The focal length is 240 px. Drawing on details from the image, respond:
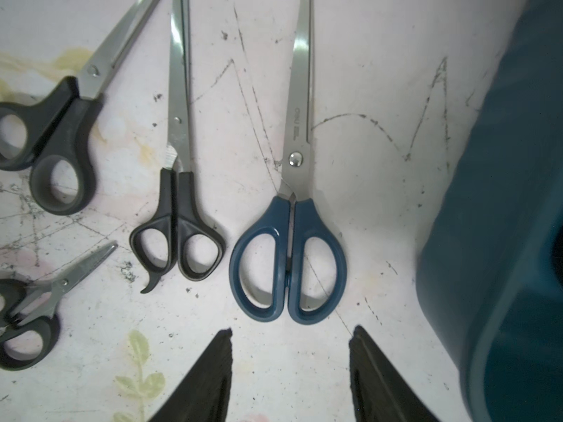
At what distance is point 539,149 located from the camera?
0.072 m

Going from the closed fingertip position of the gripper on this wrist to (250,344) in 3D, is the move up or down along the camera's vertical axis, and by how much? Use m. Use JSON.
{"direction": "down", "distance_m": 0.033}

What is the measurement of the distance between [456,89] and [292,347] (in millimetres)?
169

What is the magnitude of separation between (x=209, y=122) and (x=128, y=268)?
0.099 m

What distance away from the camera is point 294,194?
0.134 meters

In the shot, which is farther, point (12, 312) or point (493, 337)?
point (12, 312)

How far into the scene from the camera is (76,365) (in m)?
0.171

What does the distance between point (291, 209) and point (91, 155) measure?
0.117 metres

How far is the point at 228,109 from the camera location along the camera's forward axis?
12.7 cm

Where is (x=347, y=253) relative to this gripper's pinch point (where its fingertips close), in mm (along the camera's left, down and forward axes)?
(-36, -25, 46)

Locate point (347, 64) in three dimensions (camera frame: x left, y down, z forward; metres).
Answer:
(-0.034, -0.070, 0.119)

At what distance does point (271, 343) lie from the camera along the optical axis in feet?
0.519

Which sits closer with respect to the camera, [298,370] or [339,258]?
[339,258]

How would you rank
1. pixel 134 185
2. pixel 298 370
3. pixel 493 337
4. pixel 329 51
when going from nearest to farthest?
1. pixel 493 337
2. pixel 329 51
3. pixel 134 185
4. pixel 298 370

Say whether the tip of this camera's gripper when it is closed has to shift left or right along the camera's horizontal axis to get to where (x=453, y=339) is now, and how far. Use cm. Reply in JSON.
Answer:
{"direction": "right", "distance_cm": 6.4}

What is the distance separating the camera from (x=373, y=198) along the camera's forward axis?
0.133 metres

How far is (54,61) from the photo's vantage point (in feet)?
0.417

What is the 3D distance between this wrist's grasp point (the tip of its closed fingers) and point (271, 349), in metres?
0.074

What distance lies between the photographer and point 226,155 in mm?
133

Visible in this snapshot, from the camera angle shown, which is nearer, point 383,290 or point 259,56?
point 259,56

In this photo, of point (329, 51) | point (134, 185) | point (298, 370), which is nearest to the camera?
point (329, 51)

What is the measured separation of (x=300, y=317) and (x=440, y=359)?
0.099m

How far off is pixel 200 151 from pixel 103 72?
5.9 centimetres

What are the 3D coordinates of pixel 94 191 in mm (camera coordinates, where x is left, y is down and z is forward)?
(108, -11, 141)

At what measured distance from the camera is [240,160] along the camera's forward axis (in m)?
0.133

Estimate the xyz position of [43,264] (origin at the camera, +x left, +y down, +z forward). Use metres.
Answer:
(0.150, 0.031, 0.155)

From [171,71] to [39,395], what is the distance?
23.0cm
